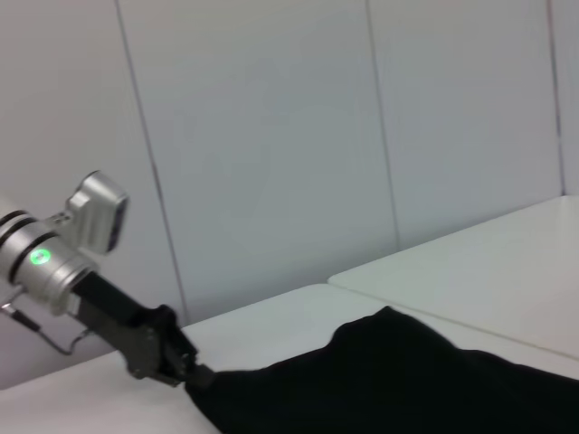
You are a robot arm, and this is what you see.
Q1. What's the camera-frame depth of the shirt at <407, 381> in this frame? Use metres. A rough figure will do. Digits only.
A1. 0.47

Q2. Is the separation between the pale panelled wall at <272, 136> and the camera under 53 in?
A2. Yes.

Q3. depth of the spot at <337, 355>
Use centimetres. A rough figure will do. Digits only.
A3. 53

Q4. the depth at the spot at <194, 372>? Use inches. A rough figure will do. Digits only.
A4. 20

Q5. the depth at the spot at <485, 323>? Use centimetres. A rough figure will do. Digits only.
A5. 60

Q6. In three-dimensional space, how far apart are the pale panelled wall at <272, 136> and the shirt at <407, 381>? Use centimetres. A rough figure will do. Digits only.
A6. 49

